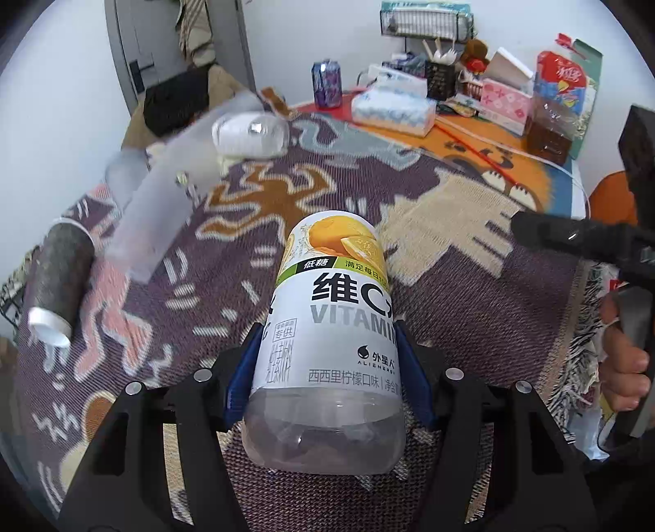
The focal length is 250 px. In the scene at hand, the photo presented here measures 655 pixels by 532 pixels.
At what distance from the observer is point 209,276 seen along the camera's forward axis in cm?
20.8

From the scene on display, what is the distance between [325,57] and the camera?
938 mm

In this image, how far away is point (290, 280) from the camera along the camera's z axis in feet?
0.358

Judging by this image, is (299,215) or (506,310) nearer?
(506,310)

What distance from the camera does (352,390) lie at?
0.071m

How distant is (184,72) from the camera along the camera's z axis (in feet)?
2.120

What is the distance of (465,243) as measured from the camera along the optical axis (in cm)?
21.0

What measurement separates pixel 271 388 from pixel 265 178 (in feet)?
0.919

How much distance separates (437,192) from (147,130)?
1027mm

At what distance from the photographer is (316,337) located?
0.083 metres

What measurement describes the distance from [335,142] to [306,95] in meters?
1.164

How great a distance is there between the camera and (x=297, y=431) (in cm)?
6.6

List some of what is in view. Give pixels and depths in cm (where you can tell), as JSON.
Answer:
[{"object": "frosted tall cup", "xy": [159, 204], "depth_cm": 20.5}, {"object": "purple can", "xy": [327, 84], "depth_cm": 45.4}, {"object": "clear cup", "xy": [249, 133]}, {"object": "patterned cloth", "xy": [470, 294], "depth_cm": 17.8}, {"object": "cut plastic vitamin-drink cup", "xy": [336, 318], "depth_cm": 8.8}]

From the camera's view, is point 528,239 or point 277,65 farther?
point 277,65

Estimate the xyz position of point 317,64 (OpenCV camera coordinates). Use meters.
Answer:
(-0.023, -0.433, 0.428)

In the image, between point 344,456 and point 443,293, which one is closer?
point 344,456

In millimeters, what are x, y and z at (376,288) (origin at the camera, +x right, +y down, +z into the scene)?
(21, 11, 108)

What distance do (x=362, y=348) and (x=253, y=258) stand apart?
16.0 centimetres
